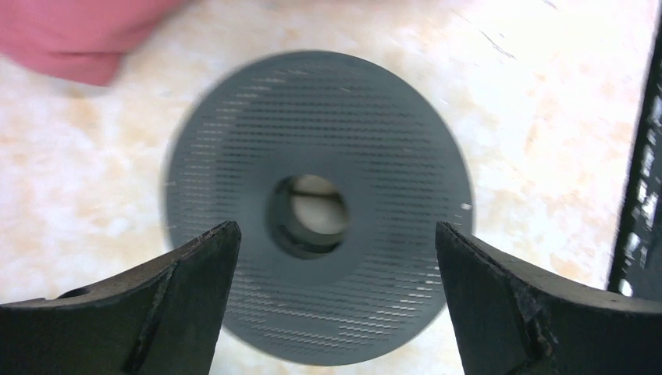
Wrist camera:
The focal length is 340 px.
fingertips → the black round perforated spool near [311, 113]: 3.3 in.
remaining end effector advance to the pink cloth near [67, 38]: 6.6 in.
